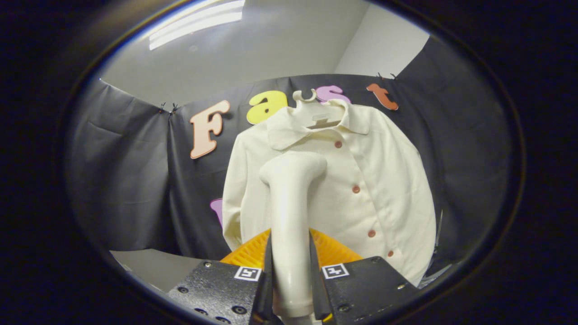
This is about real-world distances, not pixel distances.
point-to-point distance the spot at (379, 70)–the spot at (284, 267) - 184.8 cm
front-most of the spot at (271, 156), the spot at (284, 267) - the spot at (284, 267)
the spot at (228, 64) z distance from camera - 129.7 cm
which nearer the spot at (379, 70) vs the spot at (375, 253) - the spot at (375, 253)
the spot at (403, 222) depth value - 20.6 cm
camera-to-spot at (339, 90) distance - 78.4 cm
